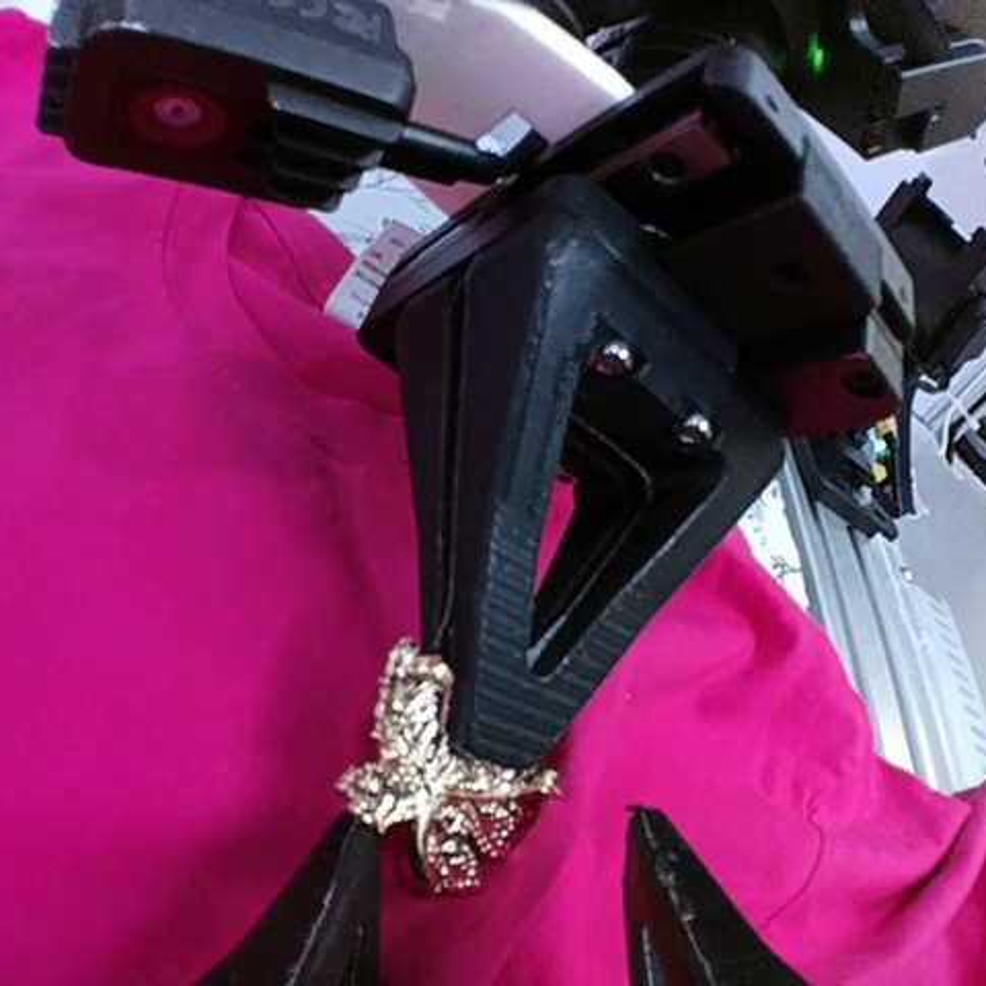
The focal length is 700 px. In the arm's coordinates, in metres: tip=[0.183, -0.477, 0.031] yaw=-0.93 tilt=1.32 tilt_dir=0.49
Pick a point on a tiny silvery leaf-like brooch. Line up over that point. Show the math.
Tiny silvery leaf-like brooch: pixel (469, 806)
Going straight down, the gripper lands at: (493, 843)
Gap right in the image ≈ -0.006 m
Gap up in the image ≈ 0.003 m
Image right, in the arm's axes = (cos(yaw), sin(yaw)) = (cos(-0.93), sin(-0.93)) = (0.598, -0.802)
Image up, in the arm's axes = (-sin(yaw), cos(yaw)) = (0.802, 0.598)
Move = gap right · image right + gap up · image up = -0.006 · (0.598, -0.802) + 0.003 · (0.802, 0.598) = (-0.001, 0.007) m
Goal = tip + move = (0.183, -0.477) + (-0.001, 0.007) = (0.182, -0.470) m
Length of the move = √((-0.001)² + 0.007²) = 0.007 m
Lined up already (within 0.02 m)? 0.007 < 0.02, so yes
